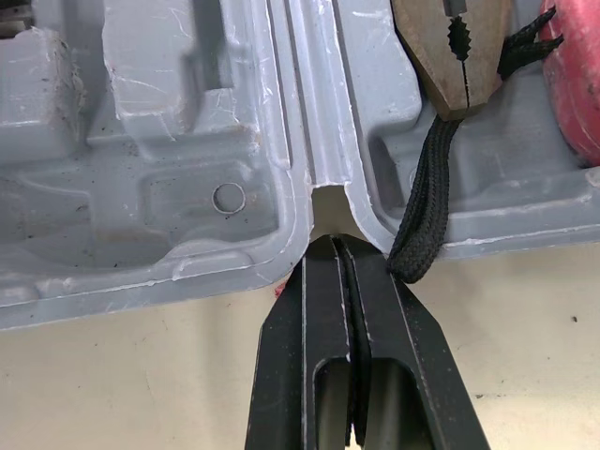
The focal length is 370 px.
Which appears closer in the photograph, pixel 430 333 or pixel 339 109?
pixel 430 333

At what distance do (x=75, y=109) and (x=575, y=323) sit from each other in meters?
0.160

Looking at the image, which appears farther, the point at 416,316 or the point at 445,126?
the point at 445,126

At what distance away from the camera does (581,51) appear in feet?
0.290

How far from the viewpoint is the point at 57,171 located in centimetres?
10.6

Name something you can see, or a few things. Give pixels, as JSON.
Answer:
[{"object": "black cord", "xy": [421, 215]}]

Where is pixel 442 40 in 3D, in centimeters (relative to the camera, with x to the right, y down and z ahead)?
(3.7, -4.8, 9.5)

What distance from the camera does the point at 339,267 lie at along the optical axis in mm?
77

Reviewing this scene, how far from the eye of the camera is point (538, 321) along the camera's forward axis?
4.33 inches

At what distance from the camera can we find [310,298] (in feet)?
0.222

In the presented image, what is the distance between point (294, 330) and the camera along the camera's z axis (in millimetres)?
63

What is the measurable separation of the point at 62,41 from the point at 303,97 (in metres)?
0.068

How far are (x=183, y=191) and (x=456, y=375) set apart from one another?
0.084 meters

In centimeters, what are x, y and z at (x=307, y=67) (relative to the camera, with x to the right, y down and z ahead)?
(0.2, -4.0, 9.3)

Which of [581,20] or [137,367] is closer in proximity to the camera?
[581,20]

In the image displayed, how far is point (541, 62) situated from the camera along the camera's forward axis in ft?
0.345

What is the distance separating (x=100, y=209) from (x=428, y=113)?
0.321 ft

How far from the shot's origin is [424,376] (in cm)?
5.6
